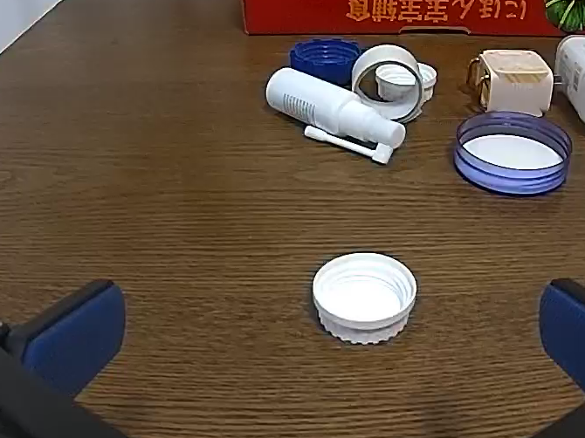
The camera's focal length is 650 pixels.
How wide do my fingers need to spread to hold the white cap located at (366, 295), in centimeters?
4.1 centimeters
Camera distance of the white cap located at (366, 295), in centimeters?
Somewhere near 25.1 centimeters.
